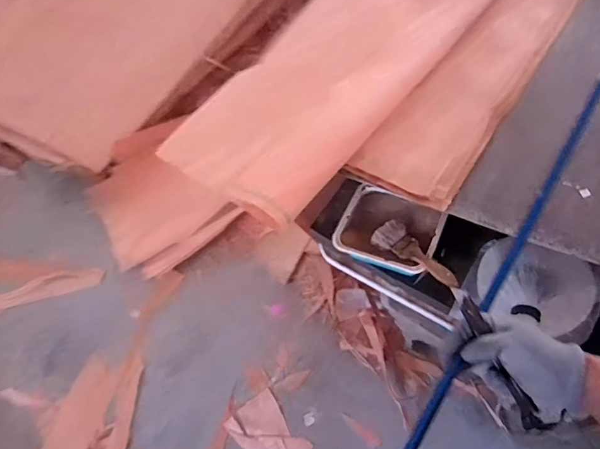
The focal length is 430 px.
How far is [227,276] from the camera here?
5.387ft

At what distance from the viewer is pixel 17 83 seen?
2.28 meters

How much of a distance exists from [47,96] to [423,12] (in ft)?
6.14

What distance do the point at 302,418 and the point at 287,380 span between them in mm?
129

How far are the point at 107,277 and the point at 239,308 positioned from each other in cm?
53.8

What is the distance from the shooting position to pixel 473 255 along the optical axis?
2.423 feet

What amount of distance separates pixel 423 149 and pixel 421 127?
55mm

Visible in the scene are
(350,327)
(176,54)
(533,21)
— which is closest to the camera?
(533,21)

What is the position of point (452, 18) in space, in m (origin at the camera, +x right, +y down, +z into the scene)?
(0.312, -0.417, 0.853)

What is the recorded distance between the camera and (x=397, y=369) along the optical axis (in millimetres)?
1258

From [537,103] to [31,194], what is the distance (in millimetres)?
2136

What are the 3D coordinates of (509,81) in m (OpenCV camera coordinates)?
(0.385, -0.263, 0.749)

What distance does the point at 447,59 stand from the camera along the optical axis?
812mm

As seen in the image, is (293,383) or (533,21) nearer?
(533,21)

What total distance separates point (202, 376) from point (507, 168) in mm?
1153

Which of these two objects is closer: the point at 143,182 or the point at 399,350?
the point at 399,350

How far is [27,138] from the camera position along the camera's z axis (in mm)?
1891

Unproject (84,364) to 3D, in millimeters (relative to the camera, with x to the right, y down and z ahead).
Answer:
(-729, 487, 1588)

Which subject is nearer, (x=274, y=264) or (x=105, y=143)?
(x=274, y=264)

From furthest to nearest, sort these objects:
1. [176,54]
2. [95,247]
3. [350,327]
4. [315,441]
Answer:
[176,54] > [95,247] > [350,327] > [315,441]

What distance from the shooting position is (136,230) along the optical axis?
5.692ft

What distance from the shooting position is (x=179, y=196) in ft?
5.83

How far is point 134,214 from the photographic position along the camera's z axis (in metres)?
1.74
